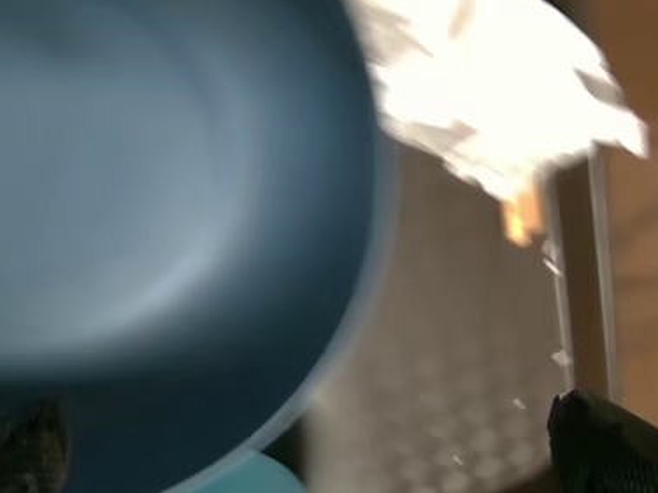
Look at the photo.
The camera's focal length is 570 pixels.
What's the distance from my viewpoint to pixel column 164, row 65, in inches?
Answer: approximately 7.0 inches
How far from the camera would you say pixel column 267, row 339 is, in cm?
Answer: approximately 18.9 centimetres
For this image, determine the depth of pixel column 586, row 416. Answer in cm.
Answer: approximately 8.7 centimetres
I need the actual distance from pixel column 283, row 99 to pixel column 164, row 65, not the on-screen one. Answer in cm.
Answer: approximately 4.0 centimetres
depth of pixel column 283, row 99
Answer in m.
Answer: approximately 0.177 metres
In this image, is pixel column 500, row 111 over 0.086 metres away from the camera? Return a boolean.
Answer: true
